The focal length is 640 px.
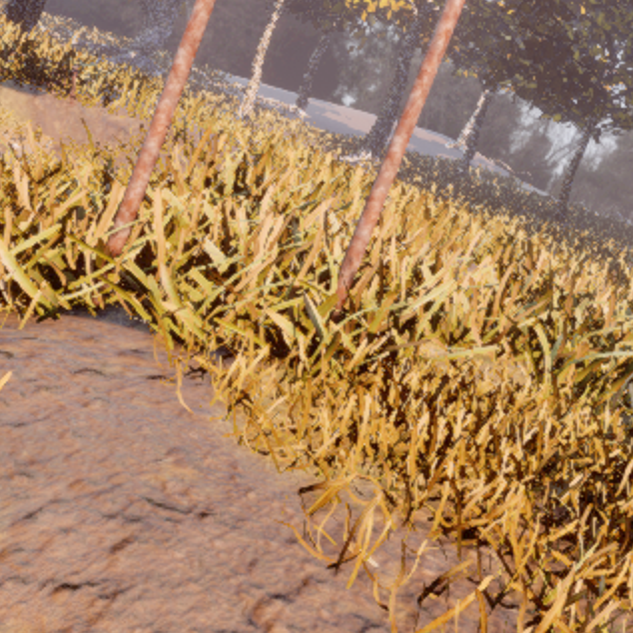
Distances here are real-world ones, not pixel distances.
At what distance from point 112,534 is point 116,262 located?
10.1 feet

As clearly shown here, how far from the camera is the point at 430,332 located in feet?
21.4

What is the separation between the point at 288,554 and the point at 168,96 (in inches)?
164

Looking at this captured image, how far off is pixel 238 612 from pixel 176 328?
3.09 metres

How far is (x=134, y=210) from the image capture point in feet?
20.4

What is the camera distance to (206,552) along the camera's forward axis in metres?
3.28

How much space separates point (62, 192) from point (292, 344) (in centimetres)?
397

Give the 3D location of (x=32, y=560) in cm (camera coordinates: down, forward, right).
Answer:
(98, 315, -114)

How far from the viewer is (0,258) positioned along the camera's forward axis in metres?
5.75

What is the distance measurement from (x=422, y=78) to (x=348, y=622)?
13.6ft

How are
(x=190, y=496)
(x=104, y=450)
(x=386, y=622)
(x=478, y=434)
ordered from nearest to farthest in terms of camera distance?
1. (x=386, y=622)
2. (x=190, y=496)
3. (x=104, y=450)
4. (x=478, y=434)

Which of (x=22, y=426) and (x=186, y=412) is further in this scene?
(x=186, y=412)

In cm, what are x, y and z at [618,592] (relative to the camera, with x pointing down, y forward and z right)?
(150, 352, 168)

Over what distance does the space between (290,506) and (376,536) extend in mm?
496

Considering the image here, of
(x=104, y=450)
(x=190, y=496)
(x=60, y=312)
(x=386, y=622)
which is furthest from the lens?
(x=60, y=312)

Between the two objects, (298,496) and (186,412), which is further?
(186,412)

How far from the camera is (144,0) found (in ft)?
193

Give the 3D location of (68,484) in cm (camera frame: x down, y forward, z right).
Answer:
(81, 370, -120)

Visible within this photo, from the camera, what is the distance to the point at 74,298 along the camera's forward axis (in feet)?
20.5

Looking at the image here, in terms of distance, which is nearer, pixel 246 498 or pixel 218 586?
pixel 218 586

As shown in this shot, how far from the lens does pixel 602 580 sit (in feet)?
10.7

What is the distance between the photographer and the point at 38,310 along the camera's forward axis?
234 inches

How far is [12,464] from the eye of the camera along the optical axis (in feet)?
12.7
